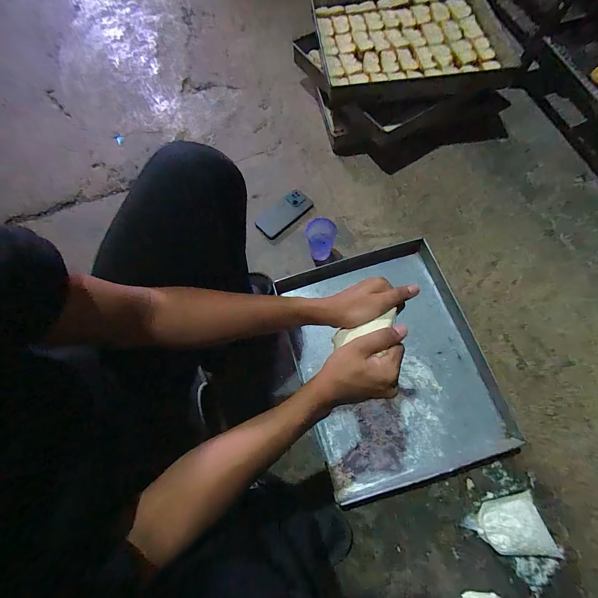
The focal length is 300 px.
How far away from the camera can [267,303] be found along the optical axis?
16.13 inches

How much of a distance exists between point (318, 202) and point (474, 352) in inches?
22.78

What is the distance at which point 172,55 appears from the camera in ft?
3.884

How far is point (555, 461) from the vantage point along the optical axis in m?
0.652

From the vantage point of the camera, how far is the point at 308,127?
1013 millimetres

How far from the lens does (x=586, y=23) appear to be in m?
0.841

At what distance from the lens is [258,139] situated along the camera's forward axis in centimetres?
101.6

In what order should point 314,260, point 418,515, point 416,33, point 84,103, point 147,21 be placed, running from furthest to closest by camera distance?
point 147,21
point 84,103
point 416,33
point 314,260
point 418,515

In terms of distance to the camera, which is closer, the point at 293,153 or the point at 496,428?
the point at 496,428

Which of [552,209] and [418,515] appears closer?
[418,515]

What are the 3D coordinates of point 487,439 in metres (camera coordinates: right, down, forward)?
(0.413, 0.307, 0.648)

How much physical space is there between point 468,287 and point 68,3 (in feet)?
6.751

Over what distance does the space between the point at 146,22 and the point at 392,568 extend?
2.041 metres

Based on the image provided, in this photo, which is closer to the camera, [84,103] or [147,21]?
[84,103]

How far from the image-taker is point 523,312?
29.62 inches

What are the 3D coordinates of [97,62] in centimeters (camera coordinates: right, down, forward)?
(-78.6, -92.3, 115.9)

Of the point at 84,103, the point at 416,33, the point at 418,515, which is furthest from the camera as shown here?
the point at 84,103

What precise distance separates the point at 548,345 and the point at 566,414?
0.158 m

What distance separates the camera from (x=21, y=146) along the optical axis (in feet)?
3.365

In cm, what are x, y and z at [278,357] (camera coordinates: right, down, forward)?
(-5.1, 15.0, 75.2)

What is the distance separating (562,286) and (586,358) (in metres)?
0.186

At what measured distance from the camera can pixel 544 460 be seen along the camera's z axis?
2.139 feet

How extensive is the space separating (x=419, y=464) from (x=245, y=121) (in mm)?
1134
